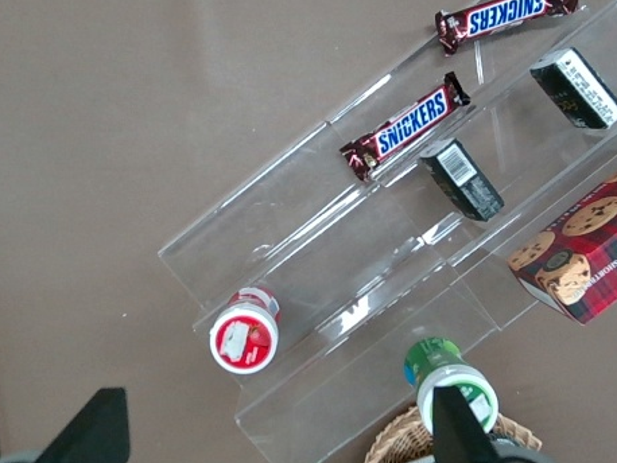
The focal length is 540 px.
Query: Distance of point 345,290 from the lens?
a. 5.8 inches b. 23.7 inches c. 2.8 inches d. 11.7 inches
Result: b
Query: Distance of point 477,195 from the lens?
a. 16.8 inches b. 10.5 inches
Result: a
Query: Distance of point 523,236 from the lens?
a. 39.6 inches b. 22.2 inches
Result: b
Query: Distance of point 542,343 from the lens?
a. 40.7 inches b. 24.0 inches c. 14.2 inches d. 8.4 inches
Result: b
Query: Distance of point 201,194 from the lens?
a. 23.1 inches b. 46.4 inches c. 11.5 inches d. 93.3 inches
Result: a
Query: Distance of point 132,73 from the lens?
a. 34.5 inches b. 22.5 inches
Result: b
